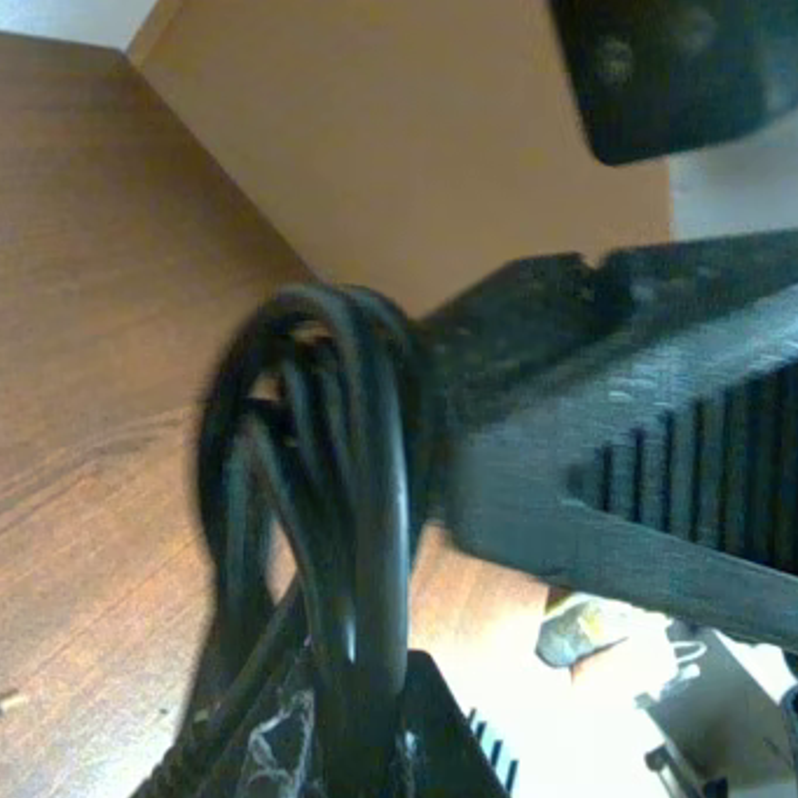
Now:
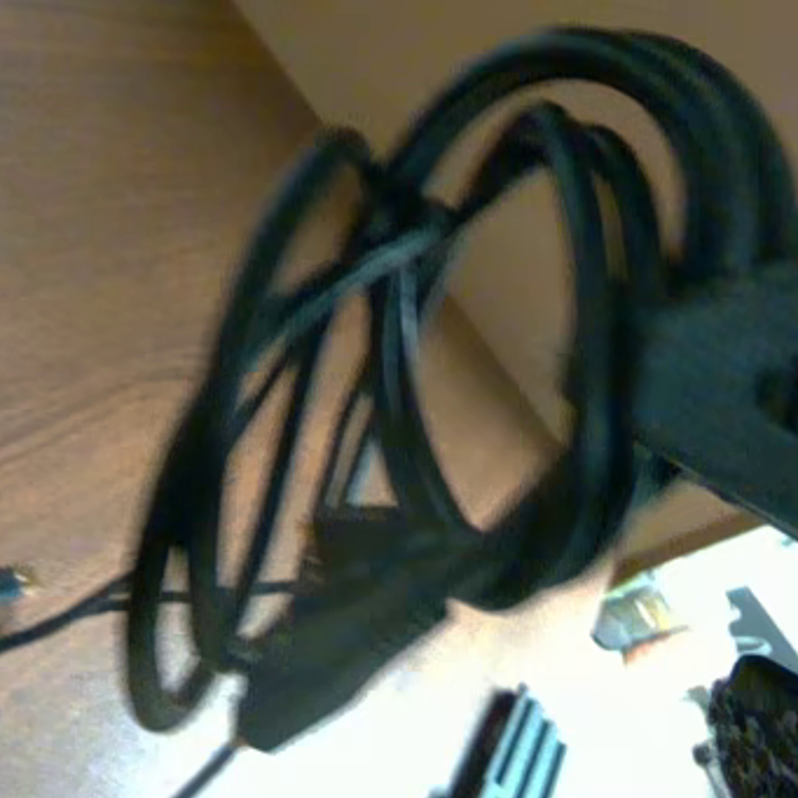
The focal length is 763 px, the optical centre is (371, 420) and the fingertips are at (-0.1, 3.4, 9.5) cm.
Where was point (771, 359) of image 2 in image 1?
[575, 455]
